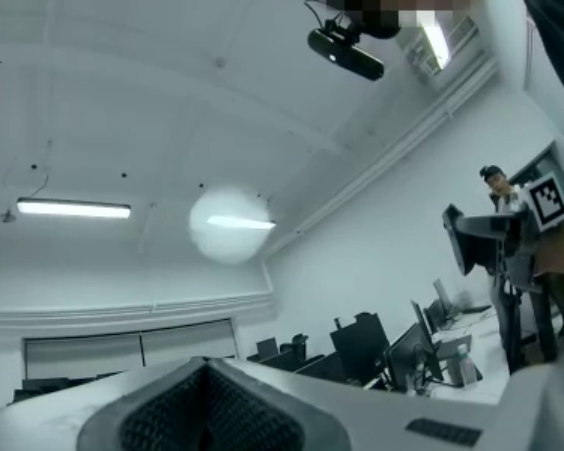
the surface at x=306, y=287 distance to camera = 439 centimeters
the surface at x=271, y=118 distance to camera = 259 centimeters
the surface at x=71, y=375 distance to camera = 190 centimeters
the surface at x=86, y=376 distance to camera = 204 centimeters
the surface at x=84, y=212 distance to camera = 176 centimeters
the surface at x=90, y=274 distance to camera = 255 centimeters
